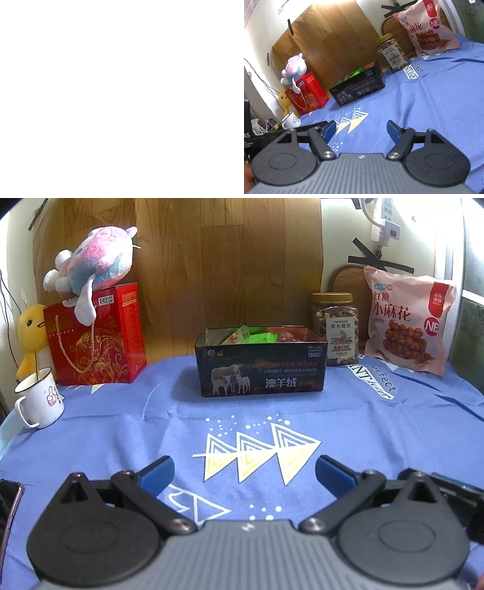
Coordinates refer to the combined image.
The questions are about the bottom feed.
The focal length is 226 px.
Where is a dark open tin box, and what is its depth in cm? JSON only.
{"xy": [260, 366], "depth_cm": 33.6}
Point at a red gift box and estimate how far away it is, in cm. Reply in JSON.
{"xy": [97, 337], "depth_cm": 35.3}
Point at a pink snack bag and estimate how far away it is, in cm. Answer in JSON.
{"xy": [408, 319], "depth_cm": 37.6}
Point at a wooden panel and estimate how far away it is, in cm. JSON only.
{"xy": [227, 258], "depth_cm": 40.5}
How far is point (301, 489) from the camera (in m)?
0.210
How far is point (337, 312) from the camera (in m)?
0.406
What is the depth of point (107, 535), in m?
0.046
